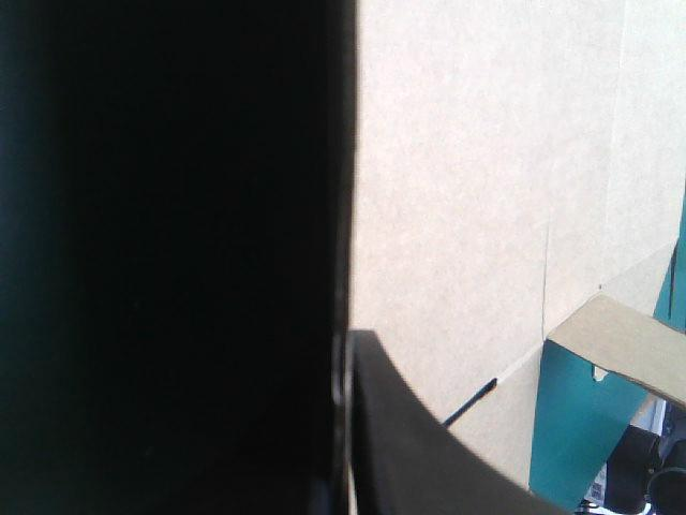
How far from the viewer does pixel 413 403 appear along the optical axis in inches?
3.37

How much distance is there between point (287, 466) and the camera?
68 mm

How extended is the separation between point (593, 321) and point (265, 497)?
0.347 meters

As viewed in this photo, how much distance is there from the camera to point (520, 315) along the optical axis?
0.951 feet

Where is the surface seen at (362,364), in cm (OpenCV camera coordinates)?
(0.5, 2.5, 9.8)

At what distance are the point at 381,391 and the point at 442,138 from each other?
0.131 meters

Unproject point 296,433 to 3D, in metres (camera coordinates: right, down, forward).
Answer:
(-0.006, 0.029, 0.076)

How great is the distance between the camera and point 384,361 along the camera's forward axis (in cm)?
10.0

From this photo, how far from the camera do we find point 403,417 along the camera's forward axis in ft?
0.264

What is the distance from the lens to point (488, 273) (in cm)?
25.1

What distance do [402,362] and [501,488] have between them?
148mm

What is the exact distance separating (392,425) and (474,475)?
0.016 meters

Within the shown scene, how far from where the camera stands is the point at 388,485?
63 mm

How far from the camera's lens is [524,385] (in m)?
0.315

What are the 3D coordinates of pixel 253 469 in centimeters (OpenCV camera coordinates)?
(-1.1, 3.0, 6.7)

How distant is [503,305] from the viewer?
0.270m
